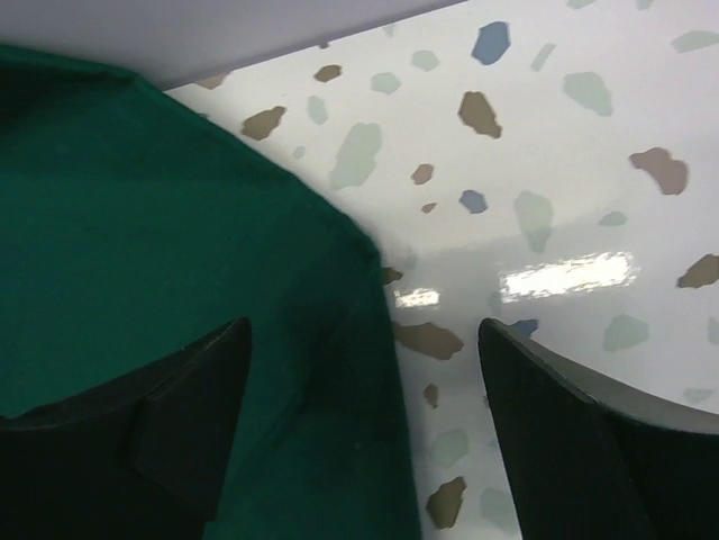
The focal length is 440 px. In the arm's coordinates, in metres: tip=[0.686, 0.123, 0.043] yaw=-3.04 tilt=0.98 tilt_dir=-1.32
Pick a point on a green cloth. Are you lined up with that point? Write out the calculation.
Green cloth: at (151, 231)
Going straight down, the gripper lands at: (372, 328)
Error right in the picture ~ -0.088 m
Error up in the picture ~ 0.038 m
Picture right, in the arm's axes = (cos(yaw), sin(yaw)) = (cos(-3.04), sin(-3.04)) = (-0.995, -0.101)
Picture up, in the arm's axes = (-sin(yaw), cos(yaw)) = (0.101, -0.995)
Move = error right * picture right + error up * picture up = -0.088 * (-0.995, -0.101) + 0.038 * (0.101, -0.995) = (0.091, -0.029) m
New position = tip + move = (0.686, 0.123) + (0.091, -0.029) = (0.777, 0.094) m
Length of the move = sqrt(0.091**2 + (-0.029)**2) = 0.096 m
Lined up (within 0.02 m)? 0.096 >= 0.02, so no
